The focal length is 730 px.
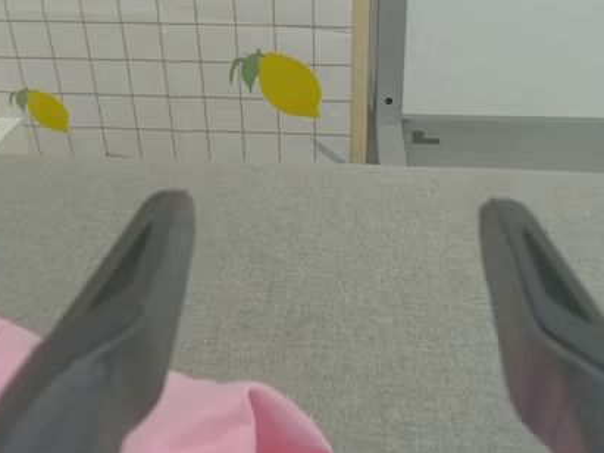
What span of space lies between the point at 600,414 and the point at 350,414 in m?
0.205

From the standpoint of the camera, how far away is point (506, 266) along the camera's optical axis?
9.4cm

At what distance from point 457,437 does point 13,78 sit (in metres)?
0.863

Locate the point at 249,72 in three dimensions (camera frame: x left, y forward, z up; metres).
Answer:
(0.065, 0.915, 0.196)

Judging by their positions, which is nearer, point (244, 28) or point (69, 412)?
point (69, 412)

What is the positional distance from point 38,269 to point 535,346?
305mm

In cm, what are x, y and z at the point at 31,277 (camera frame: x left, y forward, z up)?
(12.5, 34.4, -2.3)

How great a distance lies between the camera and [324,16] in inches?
33.94

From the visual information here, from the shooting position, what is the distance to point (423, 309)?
323 mm

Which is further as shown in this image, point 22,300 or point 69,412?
point 22,300

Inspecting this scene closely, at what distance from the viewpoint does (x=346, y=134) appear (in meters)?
0.947

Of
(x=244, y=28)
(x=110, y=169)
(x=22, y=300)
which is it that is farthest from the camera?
(x=244, y=28)

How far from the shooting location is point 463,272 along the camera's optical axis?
0.347m

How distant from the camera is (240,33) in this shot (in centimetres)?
88.6

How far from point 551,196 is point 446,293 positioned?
118 mm

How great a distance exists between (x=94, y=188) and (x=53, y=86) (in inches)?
23.57

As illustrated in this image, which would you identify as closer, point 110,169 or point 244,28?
point 110,169

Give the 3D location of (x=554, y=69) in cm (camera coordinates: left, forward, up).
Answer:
(-35.9, 100.6, 22.1)

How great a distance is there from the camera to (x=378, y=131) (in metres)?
1.025

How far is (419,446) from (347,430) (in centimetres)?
2.6

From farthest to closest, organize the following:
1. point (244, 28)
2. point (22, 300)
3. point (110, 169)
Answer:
point (244, 28), point (110, 169), point (22, 300)

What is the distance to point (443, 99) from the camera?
1048 millimetres

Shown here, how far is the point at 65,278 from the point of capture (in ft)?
1.127
